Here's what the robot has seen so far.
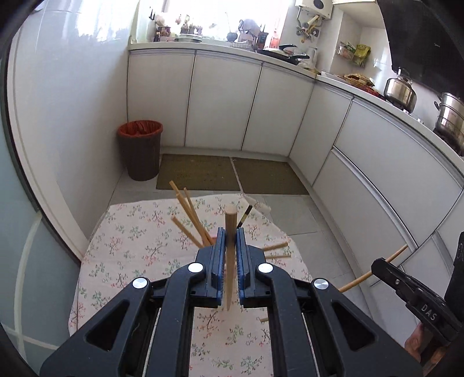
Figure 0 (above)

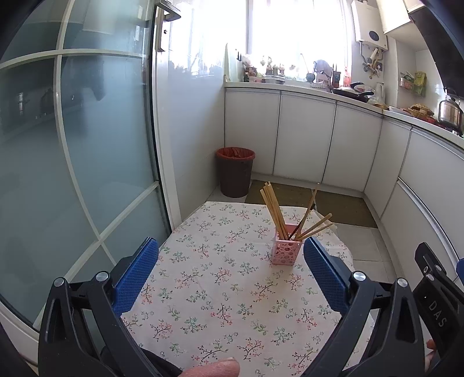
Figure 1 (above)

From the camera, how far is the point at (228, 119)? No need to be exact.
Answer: Approx. 1.27 metres
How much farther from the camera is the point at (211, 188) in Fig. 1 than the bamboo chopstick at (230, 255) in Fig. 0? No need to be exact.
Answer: 1.14 metres
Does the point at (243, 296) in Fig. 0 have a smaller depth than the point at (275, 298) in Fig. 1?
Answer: Yep
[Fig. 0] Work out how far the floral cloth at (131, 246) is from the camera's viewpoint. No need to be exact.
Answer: Approx. 0.40 metres
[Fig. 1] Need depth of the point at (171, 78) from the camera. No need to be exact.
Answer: Approx. 0.59 metres
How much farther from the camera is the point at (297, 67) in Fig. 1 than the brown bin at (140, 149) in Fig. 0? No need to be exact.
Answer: 0.57 metres
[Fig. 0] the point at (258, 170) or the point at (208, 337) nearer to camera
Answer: The point at (208, 337)
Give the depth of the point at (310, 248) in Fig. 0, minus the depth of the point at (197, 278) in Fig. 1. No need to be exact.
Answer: 0.40 metres
